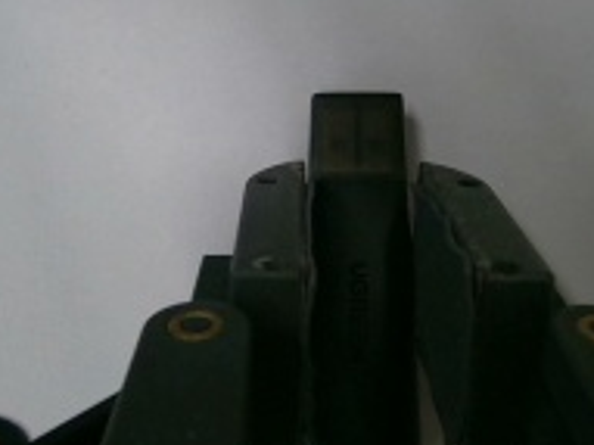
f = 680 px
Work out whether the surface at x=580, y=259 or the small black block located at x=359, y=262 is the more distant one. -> surface at x=580, y=259
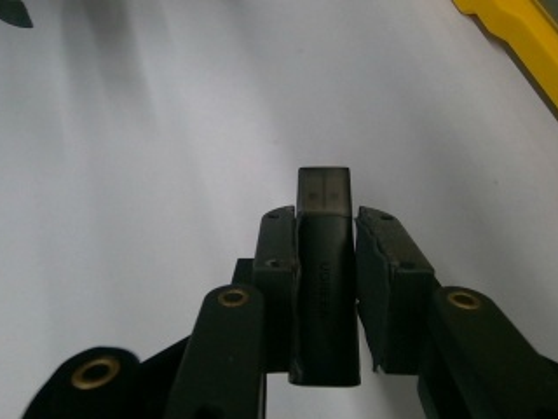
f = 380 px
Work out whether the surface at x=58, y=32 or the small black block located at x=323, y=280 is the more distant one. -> surface at x=58, y=32
